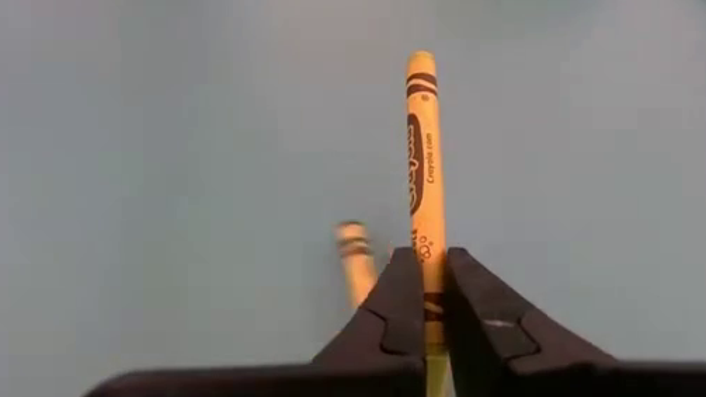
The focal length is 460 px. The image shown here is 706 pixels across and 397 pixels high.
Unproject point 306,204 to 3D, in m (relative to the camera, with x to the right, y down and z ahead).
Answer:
(-0.016, 0.002, 0.161)

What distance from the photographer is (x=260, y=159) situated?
16.9 cm

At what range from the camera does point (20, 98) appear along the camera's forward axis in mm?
176

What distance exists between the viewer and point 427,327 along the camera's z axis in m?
0.092

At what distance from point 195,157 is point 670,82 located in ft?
0.740

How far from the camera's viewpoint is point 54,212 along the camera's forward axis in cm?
15.2

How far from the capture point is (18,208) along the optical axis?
152 mm

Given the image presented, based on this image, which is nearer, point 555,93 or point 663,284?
point 663,284

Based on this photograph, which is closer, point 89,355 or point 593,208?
point 89,355

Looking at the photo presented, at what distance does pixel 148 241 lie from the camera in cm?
14.9

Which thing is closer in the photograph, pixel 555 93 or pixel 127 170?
pixel 127 170

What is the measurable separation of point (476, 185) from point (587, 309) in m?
0.058

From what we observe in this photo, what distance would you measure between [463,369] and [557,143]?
13.7 centimetres

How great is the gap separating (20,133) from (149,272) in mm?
75

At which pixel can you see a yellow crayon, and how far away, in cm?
[421,160], 10.7 cm

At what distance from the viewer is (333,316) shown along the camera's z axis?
0.459ft

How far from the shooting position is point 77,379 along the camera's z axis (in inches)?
4.95

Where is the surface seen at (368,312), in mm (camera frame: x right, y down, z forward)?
(3, 18, 73)
